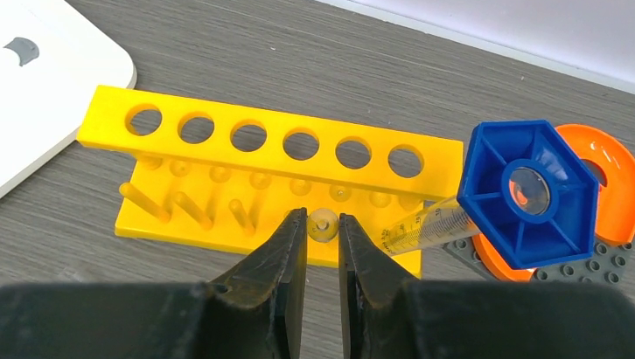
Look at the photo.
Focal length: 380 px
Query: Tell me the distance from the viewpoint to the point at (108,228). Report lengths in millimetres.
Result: 293
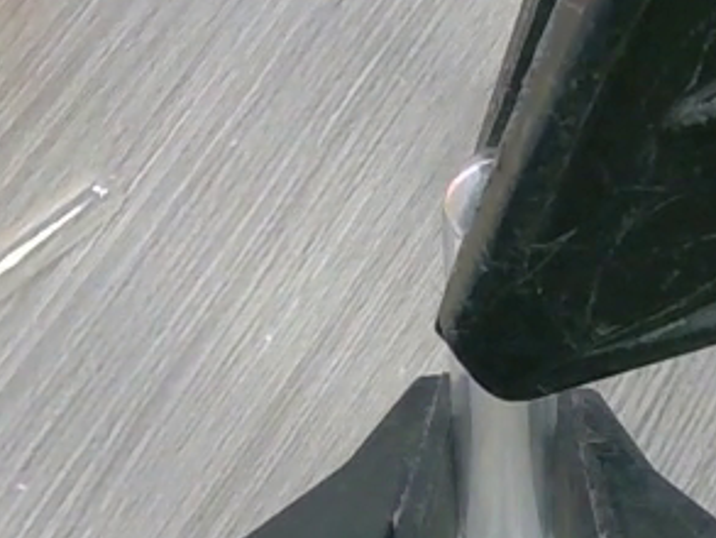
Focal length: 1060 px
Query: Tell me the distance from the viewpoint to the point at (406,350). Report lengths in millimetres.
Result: 358
